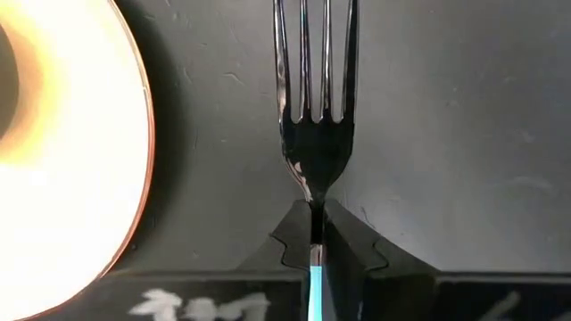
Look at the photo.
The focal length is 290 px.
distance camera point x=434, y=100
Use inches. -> approx. 7.2 in
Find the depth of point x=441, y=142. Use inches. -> approx. 7.3 in
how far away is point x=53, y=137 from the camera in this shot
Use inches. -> approx. 7.6 in
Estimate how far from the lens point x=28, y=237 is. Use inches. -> approx. 8.0 in
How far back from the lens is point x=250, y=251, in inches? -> approx. 8.1 in
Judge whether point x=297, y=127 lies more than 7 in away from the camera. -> no
